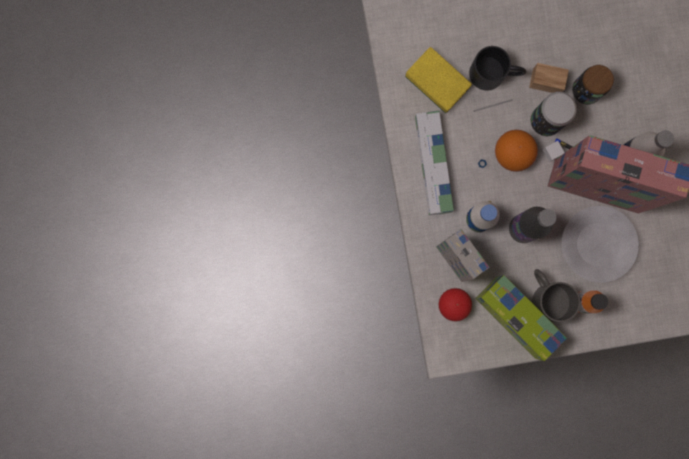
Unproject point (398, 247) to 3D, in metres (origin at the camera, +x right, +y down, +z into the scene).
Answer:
(0.149, 0.050, 2.733)

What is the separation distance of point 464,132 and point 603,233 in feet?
1.128

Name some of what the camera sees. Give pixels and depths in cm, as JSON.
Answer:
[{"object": "box", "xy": [619, 176], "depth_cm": 172.3}]

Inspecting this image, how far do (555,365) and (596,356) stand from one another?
0.381 feet

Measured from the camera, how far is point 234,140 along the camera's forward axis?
9.039ft

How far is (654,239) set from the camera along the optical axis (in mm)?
1994

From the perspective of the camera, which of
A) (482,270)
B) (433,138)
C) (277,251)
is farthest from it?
(277,251)

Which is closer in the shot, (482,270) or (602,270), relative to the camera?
(482,270)

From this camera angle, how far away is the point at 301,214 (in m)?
2.739

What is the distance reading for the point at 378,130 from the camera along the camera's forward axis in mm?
2760

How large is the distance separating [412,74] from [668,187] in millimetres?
553

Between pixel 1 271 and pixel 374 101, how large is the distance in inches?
44.30

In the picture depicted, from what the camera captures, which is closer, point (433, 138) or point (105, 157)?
point (433, 138)

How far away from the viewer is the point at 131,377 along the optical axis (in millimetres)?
2699

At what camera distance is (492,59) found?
79.48 inches

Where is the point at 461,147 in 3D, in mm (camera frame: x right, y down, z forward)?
(237, -166, 2007)

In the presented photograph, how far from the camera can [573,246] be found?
1983 millimetres

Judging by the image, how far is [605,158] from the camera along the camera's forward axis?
67.92 inches
